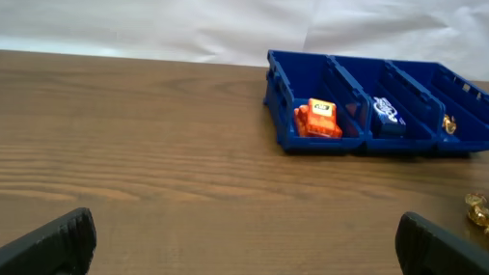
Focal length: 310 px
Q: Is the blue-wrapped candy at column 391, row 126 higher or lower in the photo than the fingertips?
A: higher
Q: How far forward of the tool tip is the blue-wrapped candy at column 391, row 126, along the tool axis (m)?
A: 0.289 m
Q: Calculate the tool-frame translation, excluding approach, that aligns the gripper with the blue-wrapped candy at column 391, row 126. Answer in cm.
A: right 17.5 cm, down 11.7 cm
